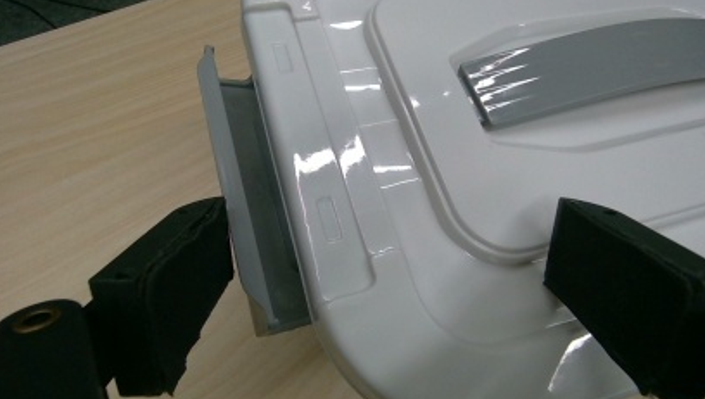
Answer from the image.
Prompt: Length of the straight line joining the grey side latch at <249, 199> and the surface at <501, 106>? Reply in plain English.
Response: Roughly 7.5 cm in a straight line.

Prompt: For my depth test, please say which of the surface at <472, 44> and the surface at <158, 365> is the farther object. Reply in plain English.
Response: The surface at <472, 44> sits farther back.

Prompt: How far back from the lens is the grey side latch at <249, 199>? Reply in plain English.
Response: The camera is 10.3 cm from the grey side latch at <249, 199>.

